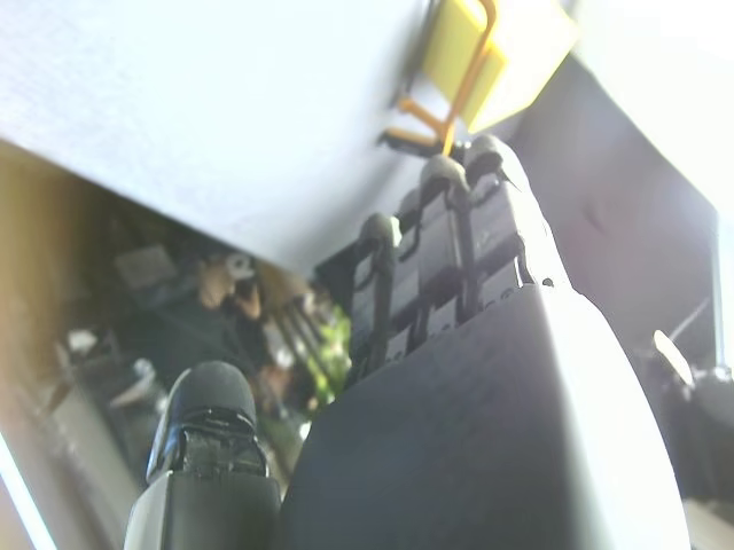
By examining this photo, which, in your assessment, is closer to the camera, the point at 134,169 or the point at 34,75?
the point at 34,75

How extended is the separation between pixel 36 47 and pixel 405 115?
38.1 cm

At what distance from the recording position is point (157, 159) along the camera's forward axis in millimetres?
329

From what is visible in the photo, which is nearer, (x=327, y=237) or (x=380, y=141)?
(x=380, y=141)

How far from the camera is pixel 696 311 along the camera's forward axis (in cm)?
53.1

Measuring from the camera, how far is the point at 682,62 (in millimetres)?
415

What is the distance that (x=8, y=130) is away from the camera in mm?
231

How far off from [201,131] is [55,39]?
0.415 ft

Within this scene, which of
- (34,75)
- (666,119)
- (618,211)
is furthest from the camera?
(618,211)

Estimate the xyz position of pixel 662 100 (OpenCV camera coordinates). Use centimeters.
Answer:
(33.1, -23.7, 45.7)

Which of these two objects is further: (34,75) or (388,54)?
(388,54)

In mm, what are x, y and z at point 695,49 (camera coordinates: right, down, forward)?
(329, -265, 399)

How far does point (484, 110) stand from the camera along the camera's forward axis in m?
0.40

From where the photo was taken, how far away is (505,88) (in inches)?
15.12

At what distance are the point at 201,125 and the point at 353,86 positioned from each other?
16.0 cm

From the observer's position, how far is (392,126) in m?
0.51

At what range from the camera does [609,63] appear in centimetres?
48.3

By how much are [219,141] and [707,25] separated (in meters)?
0.51

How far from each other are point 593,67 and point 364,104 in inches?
12.78

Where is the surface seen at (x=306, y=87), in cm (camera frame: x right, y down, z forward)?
(-8.1, -19.5, 35.8)

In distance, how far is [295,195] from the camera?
1.698 ft

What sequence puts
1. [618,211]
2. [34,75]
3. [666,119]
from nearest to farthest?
[34,75], [666,119], [618,211]

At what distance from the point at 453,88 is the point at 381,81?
0.08 m
